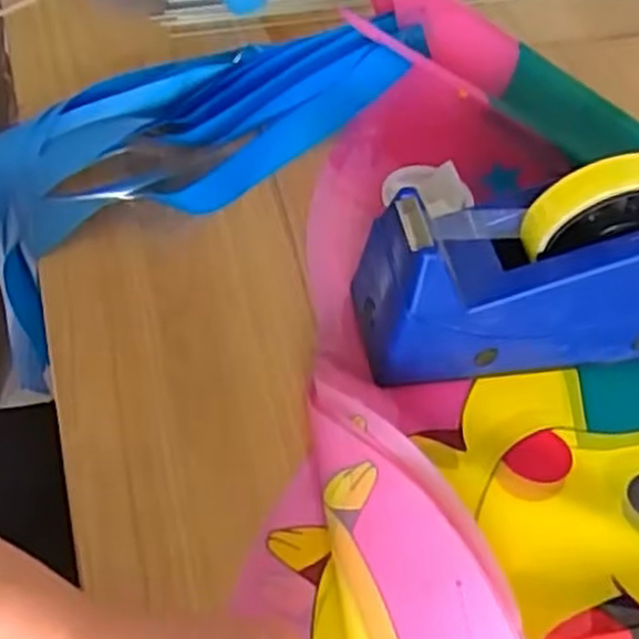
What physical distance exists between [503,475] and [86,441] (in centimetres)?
20.7

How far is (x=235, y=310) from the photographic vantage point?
0.470 meters

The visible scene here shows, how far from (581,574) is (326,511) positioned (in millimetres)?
120

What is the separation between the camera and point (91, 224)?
48.8cm

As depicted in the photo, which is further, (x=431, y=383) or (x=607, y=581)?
(x=431, y=383)

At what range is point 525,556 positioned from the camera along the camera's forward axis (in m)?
0.399

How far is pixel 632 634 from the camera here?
0.373m

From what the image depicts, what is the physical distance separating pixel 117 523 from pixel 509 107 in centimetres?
36.0

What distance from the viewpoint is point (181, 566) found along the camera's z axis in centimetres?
38.4

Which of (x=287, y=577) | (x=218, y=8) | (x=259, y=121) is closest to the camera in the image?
(x=287, y=577)

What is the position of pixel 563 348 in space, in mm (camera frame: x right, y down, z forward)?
(130, 15, 452)

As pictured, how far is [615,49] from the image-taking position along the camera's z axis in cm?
69.7

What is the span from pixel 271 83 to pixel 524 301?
238 mm

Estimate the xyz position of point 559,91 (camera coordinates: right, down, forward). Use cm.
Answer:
(16.6, -15.9, 57.6)

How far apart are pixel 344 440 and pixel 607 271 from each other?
150mm

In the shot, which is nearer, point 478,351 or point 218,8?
point 478,351

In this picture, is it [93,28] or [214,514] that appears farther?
[93,28]

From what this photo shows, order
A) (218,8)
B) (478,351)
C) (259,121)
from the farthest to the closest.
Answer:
(218,8), (259,121), (478,351)

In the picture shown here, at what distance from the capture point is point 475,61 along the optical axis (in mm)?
582

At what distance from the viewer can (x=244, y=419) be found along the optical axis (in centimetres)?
43.9

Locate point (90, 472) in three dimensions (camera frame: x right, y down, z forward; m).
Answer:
(-0.111, 0.073, 0.404)

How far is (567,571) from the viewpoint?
1.295ft

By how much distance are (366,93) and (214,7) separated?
169 millimetres
